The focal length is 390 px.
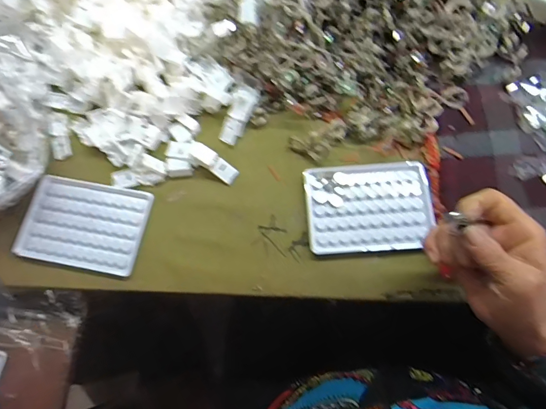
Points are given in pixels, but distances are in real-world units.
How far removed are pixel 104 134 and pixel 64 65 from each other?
0.089 m

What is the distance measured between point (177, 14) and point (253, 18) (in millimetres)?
86

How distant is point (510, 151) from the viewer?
1.406ft

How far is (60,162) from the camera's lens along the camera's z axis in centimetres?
44.6

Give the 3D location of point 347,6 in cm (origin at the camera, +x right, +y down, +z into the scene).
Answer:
(8.1, -21.4, 42.1)

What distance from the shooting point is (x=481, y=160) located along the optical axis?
425 mm

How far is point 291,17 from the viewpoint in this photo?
1.401 ft

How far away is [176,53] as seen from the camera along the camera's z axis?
43.5 centimetres

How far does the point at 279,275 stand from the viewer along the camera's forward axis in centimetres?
40.7

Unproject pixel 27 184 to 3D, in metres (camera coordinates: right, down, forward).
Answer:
(-0.249, -0.021, 0.390)

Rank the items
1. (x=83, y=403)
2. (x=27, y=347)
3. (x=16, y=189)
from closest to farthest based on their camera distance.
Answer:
(x=16, y=189) → (x=27, y=347) → (x=83, y=403)

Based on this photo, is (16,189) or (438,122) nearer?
(16,189)

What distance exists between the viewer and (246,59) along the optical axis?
44.6 cm

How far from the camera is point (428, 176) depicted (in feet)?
1.410

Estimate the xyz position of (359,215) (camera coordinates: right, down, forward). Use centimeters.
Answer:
(9.2, 1.1, 41.7)

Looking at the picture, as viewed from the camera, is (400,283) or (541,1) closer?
(400,283)

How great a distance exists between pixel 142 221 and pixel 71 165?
0.369ft

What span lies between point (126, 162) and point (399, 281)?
1.055 ft

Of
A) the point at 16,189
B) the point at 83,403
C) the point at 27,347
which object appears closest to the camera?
the point at 16,189

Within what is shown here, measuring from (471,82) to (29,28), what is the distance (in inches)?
20.78

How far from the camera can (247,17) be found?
0.430m

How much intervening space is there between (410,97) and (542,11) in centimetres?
19.0
